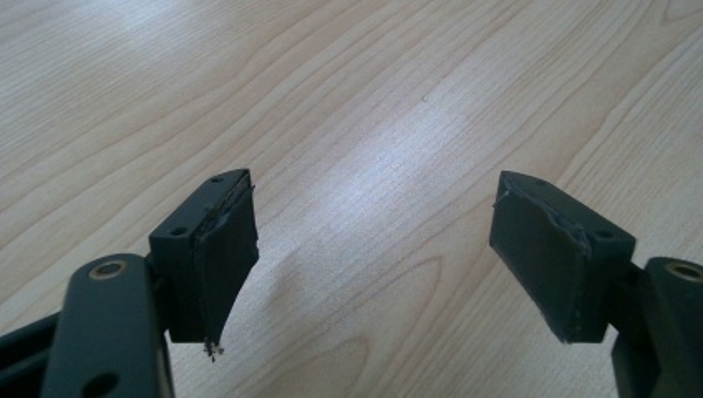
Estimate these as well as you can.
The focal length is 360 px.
### Which has the larger depth value, the point at (587, 319) or the point at (468, 257)?
The point at (468, 257).

### Is the point at (552, 224) less than 0.2 m out from the lens? True or false?
True.

### Camera distance of the point at (421, 382)? In m, please.
About 0.119 m.

### Camera-to-point at (380, 184) range? In m, please.
About 0.147 m.

### Where along the depth axis is the point at (272, 191), counting from the camera? In m, please.
About 0.145 m.

### Please tell me the depth of the point at (45, 189) as seen from the camera. In m, please.
About 0.143 m.

### distance from the point at (45, 189) to the point at (552, 224)? In m, please.
About 0.180 m.

